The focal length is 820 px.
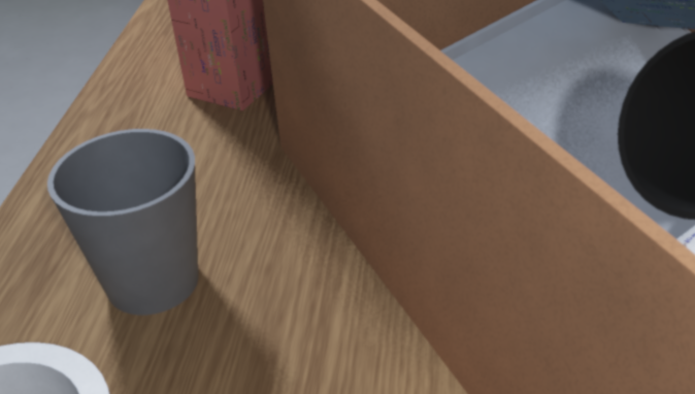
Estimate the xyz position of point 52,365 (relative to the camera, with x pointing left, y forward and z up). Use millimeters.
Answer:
(136, 377, -78)

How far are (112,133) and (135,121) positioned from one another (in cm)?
17.0

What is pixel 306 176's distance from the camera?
0.555m

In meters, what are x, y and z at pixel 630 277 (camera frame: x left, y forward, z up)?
(-0.089, 0.259, -0.025)

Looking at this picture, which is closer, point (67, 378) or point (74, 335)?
point (67, 378)

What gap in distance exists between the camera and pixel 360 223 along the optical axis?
19.01 inches

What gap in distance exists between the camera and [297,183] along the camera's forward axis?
1.832 feet

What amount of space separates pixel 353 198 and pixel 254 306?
8.5 cm

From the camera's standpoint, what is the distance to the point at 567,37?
0.537m

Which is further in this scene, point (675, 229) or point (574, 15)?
point (574, 15)

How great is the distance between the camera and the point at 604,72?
20.45 inches

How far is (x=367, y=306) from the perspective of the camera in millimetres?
463

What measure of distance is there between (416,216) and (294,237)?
0.428 feet

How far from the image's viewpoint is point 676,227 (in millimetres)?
453

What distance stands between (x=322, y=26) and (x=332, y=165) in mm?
92

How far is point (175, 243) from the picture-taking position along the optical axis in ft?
1.447

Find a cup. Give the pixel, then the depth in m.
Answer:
(139, 238), 0.423 m
